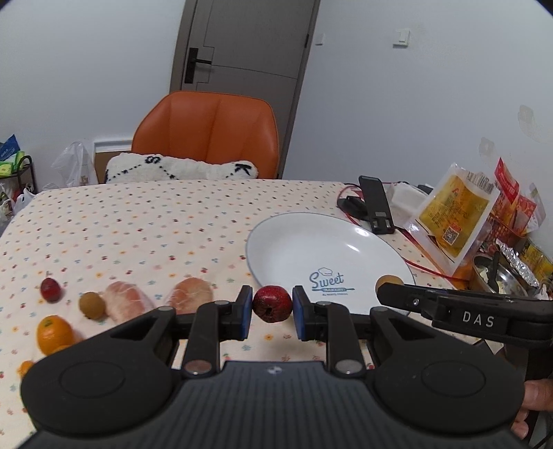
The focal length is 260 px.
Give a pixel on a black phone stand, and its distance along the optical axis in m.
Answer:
(375, 204), 0.459 m

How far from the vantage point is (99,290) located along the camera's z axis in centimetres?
22.1

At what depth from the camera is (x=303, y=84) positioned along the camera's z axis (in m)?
1.583

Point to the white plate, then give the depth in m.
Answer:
[311, 242], 0.353 m

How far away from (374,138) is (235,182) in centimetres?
87.6

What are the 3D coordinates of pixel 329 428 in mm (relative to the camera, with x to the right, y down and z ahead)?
(11, 39, 39)

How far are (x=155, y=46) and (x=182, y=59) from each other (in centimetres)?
20.3

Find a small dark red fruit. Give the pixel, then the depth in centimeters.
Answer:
(271, 304), 13.9 centimeters

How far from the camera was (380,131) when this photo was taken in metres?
1.063

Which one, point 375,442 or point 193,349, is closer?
point 375,442

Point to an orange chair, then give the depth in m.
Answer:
(207, 135), 0.778 m

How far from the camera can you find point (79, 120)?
1.151 metres

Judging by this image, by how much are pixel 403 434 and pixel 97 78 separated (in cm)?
178.8

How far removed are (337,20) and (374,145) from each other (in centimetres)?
89.9

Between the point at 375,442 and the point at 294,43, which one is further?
the point at 294,43

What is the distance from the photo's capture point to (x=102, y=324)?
19.1cm

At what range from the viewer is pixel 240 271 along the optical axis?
0.298 metres

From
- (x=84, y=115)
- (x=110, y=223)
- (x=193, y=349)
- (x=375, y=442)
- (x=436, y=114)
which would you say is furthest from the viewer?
(x=84, y=115)

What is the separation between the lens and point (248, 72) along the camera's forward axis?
1.437 m

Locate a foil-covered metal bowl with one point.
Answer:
(501, 273)

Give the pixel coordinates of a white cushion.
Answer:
[180, 169]

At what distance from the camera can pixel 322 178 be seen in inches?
59.27

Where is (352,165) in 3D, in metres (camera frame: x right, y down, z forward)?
(0.401, -0.344, 1.265)
